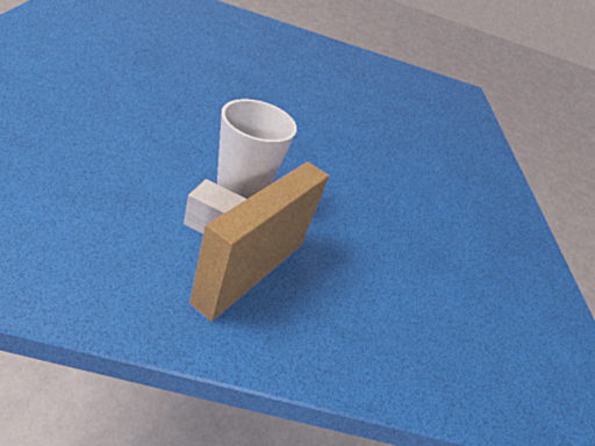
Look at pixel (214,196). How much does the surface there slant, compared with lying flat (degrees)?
0
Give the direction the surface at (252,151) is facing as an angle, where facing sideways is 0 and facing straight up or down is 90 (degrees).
6
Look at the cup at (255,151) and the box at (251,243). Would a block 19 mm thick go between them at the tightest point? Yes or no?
Yes.
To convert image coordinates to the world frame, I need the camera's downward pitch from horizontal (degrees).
40
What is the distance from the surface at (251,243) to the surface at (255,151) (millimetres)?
113
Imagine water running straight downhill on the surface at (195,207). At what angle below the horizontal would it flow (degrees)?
90
